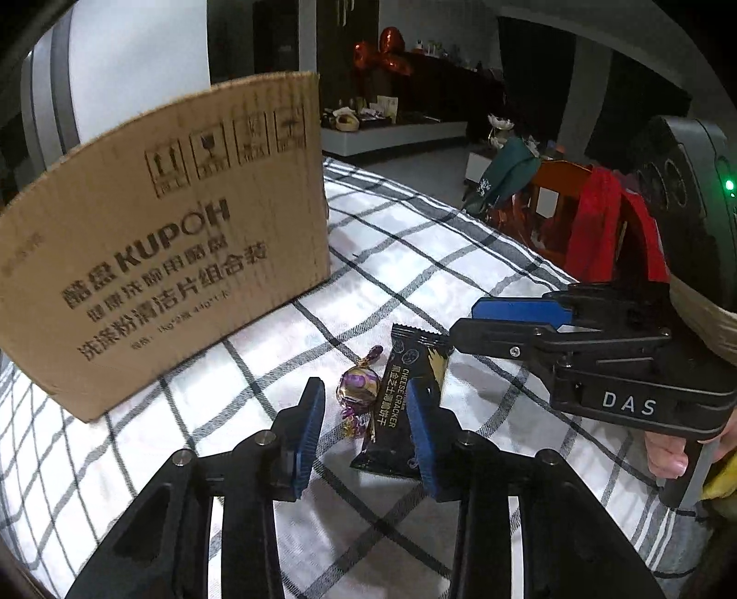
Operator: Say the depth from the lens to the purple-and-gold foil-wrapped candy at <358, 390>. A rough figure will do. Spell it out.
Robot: one hundred forty-six millimetres
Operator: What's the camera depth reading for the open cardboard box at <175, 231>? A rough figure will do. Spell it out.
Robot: one hundred twelve millimetres
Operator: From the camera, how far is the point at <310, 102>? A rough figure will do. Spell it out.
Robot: one hundred fifteen millimetres
